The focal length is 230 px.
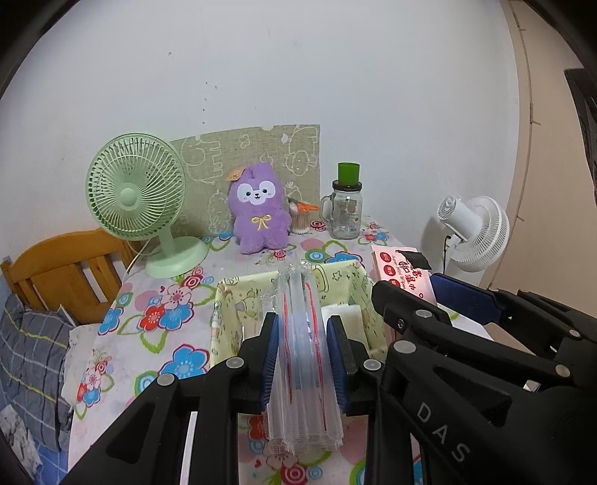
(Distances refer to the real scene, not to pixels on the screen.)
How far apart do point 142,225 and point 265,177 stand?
0.31 m

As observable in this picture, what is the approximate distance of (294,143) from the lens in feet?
1.80

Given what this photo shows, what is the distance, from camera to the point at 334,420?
78 millimetres

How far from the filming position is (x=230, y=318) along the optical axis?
0.916ft

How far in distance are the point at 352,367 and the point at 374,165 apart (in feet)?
2.22

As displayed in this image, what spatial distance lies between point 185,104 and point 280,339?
59.4 cm

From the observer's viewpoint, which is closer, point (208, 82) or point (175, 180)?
point (175, 180)

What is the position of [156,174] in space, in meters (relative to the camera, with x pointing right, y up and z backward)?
(-0.243, 0.146, -0.312)

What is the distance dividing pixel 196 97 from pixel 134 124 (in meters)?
0.18

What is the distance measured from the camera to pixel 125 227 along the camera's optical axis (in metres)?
0.34

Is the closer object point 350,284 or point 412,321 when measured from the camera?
point 412,321

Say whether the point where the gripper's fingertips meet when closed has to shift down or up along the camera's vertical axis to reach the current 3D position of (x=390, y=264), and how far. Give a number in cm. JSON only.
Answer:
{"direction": "up", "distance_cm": 3.2}

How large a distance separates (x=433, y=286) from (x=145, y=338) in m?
0.41

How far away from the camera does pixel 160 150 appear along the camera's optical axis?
0.992 feet

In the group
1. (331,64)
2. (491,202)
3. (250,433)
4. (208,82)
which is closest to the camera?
(250,433)

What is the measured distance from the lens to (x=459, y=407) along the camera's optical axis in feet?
0.11

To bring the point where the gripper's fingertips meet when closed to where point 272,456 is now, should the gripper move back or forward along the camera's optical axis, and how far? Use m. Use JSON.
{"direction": "forward", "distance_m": 0.049}

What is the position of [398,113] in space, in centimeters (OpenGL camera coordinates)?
(29.5, 44.7, -54.5)

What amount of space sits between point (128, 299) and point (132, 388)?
0.741 ft

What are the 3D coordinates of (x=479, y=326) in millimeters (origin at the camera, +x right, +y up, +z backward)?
(316, -116, -304)

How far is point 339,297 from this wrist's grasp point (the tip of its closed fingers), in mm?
213

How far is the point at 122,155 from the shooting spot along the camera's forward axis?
0.885 feet

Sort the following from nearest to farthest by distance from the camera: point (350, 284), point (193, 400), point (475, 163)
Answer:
point (193, 400), point (350, 284), point (475, 163)

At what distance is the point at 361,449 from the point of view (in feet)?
0.60

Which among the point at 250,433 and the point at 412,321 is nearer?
the point at 412,321

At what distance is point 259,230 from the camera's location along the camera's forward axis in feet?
1.65

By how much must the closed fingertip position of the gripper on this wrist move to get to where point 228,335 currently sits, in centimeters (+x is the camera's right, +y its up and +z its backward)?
(-8.3, -5.1, -11.5)
